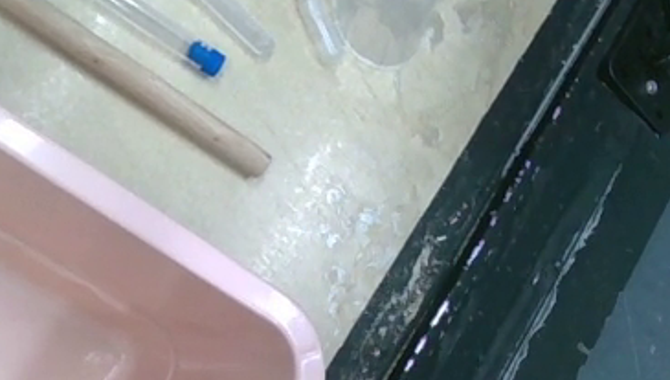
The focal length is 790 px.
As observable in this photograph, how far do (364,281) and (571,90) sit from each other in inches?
7.95

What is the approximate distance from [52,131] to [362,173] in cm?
17.1

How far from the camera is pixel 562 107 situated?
1.747 feet

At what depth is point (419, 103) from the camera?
0.479 m

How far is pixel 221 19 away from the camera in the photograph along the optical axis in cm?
42.1

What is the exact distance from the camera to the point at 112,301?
0.338 meters

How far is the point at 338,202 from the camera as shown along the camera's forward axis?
1.454 ft

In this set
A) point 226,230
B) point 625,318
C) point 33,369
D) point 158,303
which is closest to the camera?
point 158,303

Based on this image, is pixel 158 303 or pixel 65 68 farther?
pixel 65 68

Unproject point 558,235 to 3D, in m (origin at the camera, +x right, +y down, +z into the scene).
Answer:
(0.142, 0.030, 0.515)

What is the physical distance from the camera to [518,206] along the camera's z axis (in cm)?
50.4

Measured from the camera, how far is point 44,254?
31.7 centimetres

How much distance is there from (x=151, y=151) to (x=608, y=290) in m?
0.316

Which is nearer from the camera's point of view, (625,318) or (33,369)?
(33,369)

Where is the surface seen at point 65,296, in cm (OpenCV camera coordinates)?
(-12.5, 4.9, 35.5)

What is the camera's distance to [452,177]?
0.485m

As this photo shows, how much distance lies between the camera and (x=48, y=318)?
354 millimetres

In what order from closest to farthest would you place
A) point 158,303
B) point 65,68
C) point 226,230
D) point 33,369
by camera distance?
1. point 158,303
2. point 33,369
3. point 65,68
4. point 226,230

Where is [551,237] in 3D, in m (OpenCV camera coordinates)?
(0.137, 0.031, 0.513)

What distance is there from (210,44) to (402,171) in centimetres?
13.2

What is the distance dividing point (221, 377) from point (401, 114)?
0.722 ft

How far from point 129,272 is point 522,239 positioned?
0.294 m

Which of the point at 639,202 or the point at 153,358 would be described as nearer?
the point at 153,358
